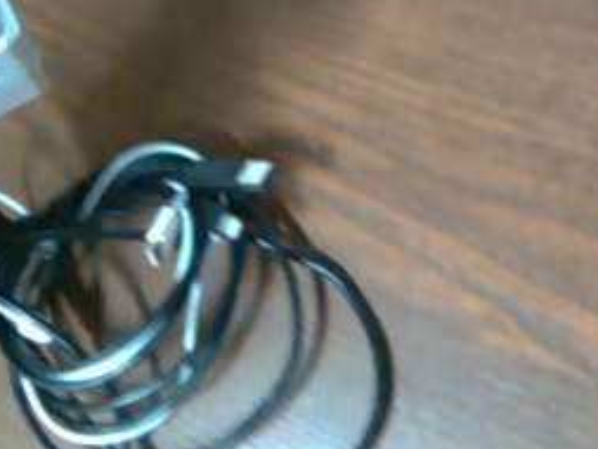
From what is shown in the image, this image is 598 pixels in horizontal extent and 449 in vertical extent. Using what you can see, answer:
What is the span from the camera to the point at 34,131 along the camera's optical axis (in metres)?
0.395

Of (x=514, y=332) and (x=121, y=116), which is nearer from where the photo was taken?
(x=514, y=332)

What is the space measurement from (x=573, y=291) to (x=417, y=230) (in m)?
0.063

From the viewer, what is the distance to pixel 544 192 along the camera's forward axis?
0.974ft

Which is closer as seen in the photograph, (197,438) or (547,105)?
(547,105)

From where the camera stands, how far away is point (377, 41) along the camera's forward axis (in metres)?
0.334

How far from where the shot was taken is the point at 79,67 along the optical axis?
1.286ft

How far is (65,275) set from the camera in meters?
0.371

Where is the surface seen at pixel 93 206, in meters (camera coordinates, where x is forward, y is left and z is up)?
(0.346, 0.093, 0.008)

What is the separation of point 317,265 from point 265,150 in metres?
0.059

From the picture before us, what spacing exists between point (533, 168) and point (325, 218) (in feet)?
0.285

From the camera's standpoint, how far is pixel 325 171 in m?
0.331

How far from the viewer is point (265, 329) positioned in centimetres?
32.9

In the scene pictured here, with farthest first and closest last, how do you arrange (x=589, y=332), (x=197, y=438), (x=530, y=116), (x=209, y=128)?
(x=209, y=128) > (x=197, y=438) > (x=530, y=116) > (x=589, y=332)

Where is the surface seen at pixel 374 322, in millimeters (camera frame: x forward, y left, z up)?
(312, -30, -39)

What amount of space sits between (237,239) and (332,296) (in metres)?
0.046

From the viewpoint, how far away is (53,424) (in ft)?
1.117

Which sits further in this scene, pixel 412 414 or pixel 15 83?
pixel 412 414

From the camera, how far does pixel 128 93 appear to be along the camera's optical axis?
1.239 ft

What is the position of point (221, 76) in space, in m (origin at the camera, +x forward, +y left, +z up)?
(0.360, 0.037, 0.070)

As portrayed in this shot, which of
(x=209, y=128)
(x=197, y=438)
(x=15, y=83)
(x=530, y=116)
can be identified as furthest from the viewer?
(x=209, y=128)

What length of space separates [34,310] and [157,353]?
0.058 m

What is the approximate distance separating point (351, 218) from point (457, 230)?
4.5 centimetres
